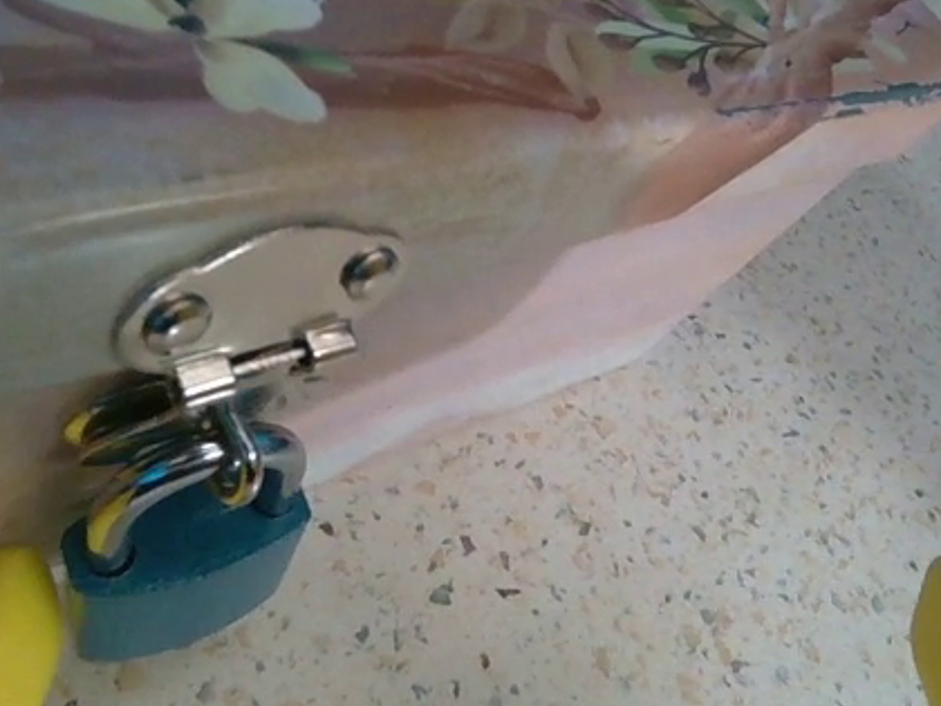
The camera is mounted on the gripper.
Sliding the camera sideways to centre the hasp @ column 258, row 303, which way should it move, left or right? Left.
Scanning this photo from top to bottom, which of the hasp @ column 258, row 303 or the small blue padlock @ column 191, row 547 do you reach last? The small blue padlock.
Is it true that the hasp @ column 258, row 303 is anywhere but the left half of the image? No.
